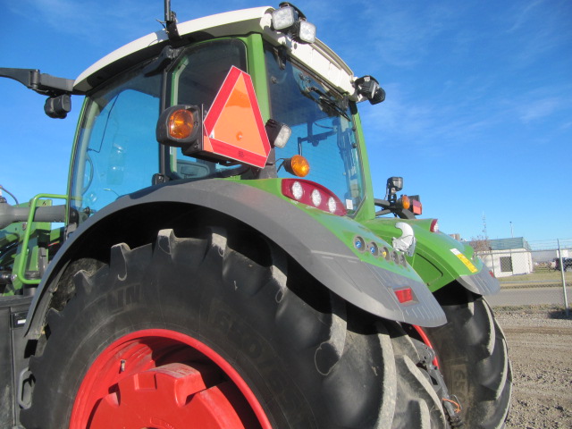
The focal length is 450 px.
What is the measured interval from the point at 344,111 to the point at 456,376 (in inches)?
69.2

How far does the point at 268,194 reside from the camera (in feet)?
5.12

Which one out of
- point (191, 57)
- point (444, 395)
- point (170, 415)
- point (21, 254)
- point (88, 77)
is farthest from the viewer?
point (21, 254)

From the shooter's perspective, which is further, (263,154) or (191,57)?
(191,57)

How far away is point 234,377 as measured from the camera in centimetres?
140

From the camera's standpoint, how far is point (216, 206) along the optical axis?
1503 millimetres

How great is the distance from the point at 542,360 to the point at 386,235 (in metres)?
3.74

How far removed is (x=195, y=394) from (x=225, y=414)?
0.39 ft

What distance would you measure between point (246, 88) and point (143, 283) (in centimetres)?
81

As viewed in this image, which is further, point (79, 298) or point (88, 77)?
point (88, 77)

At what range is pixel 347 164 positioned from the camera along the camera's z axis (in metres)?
3.02

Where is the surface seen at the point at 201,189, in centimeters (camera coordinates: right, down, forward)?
(-30, -9, 158)

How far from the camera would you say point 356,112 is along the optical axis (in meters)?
3.21

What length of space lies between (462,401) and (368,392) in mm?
1390

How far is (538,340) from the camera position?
6109 mm

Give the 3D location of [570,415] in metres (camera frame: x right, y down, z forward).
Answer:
(2.06, 1.45, 3.25)

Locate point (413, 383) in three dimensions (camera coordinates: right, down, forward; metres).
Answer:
(0.39, 0.52, 1.37)

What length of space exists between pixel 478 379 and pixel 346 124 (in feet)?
5.78

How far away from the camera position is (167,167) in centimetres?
216

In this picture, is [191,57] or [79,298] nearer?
[79,298]

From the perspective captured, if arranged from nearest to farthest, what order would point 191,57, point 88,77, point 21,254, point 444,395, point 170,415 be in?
1. point 170,415
2. point 444,395
3. point 191,57
4. point 88,77
5. point 21,254

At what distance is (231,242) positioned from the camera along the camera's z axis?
157cm

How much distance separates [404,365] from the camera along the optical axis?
1.39 metres
